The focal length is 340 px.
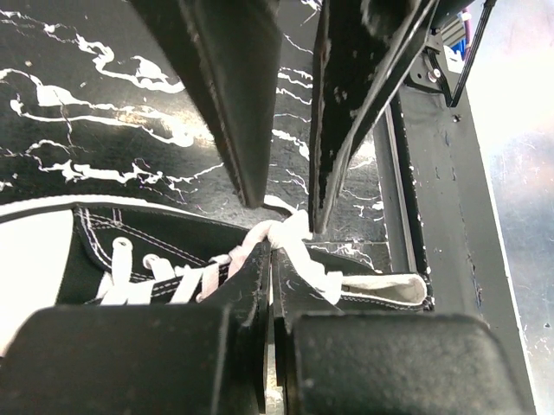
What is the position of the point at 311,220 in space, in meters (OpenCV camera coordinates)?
(0.012, 0.004, 0.122)

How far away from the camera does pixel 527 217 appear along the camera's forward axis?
16.11 inches

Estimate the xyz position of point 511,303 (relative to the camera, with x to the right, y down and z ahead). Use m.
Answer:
(0.247, 0.098, 0.354)

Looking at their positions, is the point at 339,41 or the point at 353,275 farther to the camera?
the point at 353,275

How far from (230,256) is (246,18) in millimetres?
104

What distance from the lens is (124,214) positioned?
176mm

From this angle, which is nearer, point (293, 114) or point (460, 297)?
point (293, 114)

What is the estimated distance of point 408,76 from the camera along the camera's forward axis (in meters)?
0.35

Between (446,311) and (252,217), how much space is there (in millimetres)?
207

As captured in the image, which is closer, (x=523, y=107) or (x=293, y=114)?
(x=293, y=114)

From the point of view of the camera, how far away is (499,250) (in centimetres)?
36.4

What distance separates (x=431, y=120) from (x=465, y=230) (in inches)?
4.80

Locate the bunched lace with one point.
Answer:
[299, 241]

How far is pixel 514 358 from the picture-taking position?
0.34m

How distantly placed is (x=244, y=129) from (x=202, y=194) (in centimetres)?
13.2

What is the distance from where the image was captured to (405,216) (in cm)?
31.9

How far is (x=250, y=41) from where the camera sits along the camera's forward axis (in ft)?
0.32

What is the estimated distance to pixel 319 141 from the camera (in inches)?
3.67
